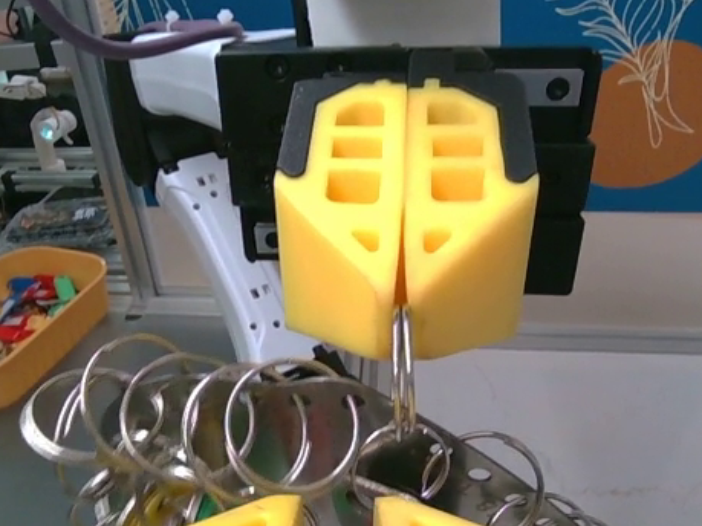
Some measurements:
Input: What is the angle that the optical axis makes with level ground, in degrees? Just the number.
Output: 33
